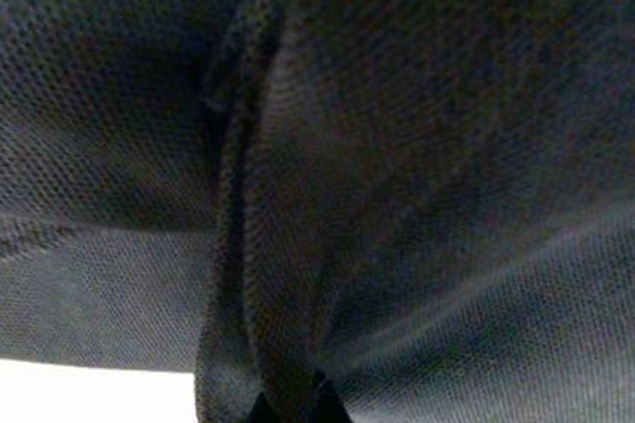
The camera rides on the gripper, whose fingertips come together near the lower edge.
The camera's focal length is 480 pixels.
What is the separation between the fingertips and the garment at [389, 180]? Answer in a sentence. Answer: The separation between the fingertips and the garment at [389, 180] measures 4.9 cm.
